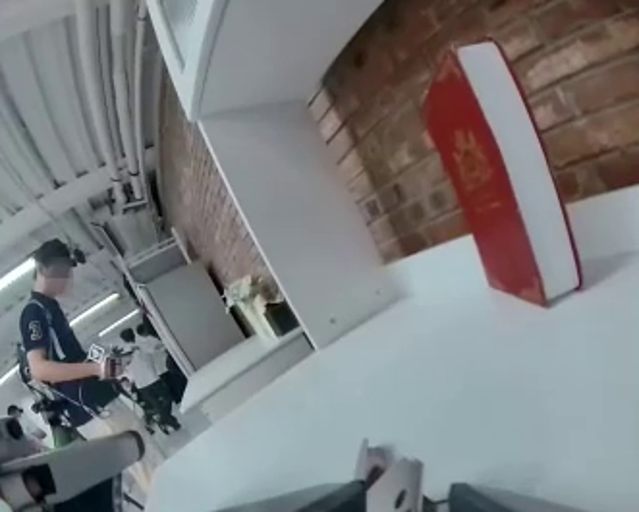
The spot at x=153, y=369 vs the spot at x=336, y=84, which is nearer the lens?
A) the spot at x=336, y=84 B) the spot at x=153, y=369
A
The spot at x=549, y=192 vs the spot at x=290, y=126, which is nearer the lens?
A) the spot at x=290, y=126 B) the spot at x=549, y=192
B
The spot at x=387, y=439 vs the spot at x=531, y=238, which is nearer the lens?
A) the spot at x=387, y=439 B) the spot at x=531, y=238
A
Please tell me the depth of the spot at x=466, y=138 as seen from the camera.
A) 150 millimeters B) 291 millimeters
B
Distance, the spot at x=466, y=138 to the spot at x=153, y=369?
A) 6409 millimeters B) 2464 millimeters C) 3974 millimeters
C
